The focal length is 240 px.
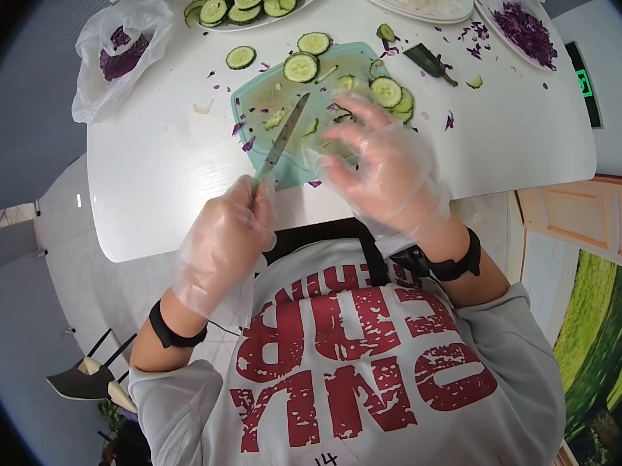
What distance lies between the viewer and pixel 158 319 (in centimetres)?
21.8

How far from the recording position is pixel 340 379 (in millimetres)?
170

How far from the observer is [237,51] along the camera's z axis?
230mm

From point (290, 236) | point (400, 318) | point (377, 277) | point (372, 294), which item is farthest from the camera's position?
point (290, 236)

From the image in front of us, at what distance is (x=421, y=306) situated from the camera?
0.682 feet

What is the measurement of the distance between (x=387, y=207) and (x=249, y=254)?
0.131 metres

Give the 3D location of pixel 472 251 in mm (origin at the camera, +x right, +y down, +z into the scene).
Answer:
(165, 20, 205)

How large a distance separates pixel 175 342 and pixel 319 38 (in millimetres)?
389

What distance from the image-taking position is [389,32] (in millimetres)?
202

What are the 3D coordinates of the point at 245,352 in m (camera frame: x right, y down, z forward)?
(-0.071, 0.127, 0.225)

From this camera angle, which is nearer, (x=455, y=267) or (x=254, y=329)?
(x=455, y=267)

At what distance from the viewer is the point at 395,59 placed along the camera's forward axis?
220 mm

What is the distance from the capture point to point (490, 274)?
0.723ft

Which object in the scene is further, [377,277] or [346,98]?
[377,277]

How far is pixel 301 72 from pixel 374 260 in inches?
10.12

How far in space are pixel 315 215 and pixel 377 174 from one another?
0.098m

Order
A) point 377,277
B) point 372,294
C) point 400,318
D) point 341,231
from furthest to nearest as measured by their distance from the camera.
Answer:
point 341,231
point 377,277
point 372,294
point 400,318

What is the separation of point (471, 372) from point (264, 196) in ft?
0.789

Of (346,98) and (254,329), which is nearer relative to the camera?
(346,98)

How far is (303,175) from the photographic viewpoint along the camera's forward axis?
26.0 cm

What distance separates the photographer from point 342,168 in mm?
219

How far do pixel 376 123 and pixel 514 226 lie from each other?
3.898 feet

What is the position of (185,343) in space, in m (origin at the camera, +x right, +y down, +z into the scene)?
(-0.147, 0.127, 0.227)
